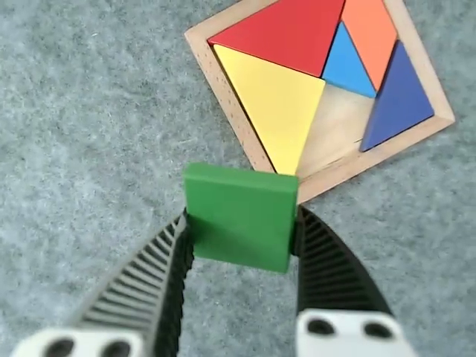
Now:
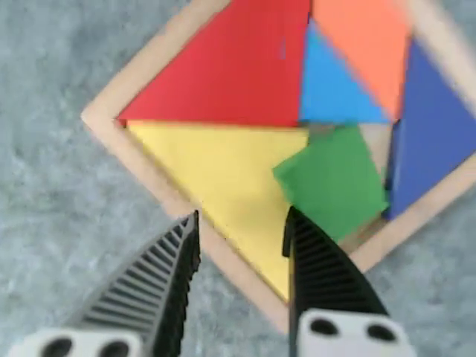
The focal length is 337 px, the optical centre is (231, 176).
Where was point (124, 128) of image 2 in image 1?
[211, 48]
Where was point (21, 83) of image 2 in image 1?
[149, 1]
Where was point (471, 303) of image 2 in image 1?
[405, 226]
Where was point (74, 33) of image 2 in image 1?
out of view
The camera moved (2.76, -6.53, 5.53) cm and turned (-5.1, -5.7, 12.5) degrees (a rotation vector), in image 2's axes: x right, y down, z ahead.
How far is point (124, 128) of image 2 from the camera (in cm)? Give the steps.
Match in image 1: (211, 48)
Lens distortion: small
Corrected for the turn = (211, 48) rotated by (5.1, 5.7, -12.5) degrees = (213, 17)
Disparity in y = 17 − 128 = -111 px
Pixels from centre = 17 − 176 = -159 px
Depth = (focal length × move down − pixels from centre × move ahead) ÷ disparity = (337 × (-6.53) − (-159) × 5.53) ÷ (-111) = (-2200.61 − (-879.27)) ÷ (-111) = -1321.34 ÷ (-111) = 11.9 cm
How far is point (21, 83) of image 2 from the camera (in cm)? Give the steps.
Match in image 1: (149, 1)
Lens distortion: small
Corrected for the turn = (149, 1) rotated by (5.1, 5.7, -12.5) degrees = (141, -14)
Disparity in x = 141 − 21 = 120 px
Pixels from centre = 141 − 231 = -90 px
Depth = (focal length × move right − pixels from centre × move ahead) ÷ disparity = (337 × 2.76 − (-90) × 5.53) ÷ 120 = (930.12 − (-497.7)) ÷ 120 = 1427.82 ÷ 120 = 11.9 cm
